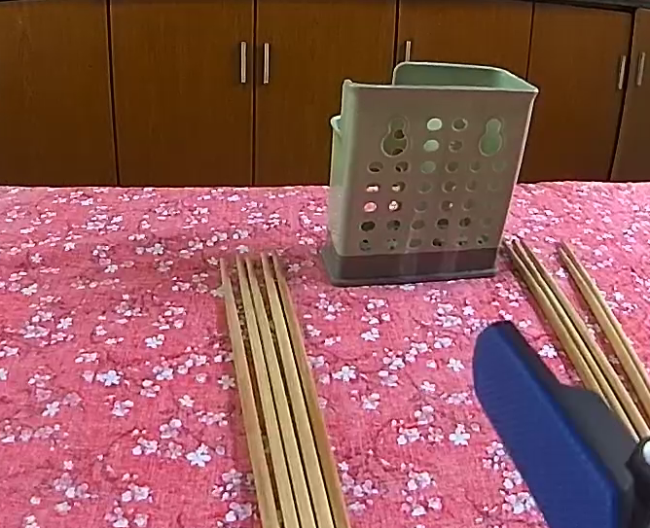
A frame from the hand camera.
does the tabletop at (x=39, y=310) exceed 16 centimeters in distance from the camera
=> yes
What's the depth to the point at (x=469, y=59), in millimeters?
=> ~1564 millimeters
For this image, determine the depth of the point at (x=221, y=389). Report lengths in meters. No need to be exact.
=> ~0.32 meters
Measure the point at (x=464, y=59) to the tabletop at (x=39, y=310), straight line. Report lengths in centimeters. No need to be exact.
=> ~146 centimeters
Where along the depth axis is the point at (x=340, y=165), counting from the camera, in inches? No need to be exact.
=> ~16 inches
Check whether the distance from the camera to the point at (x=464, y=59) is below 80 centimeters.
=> no
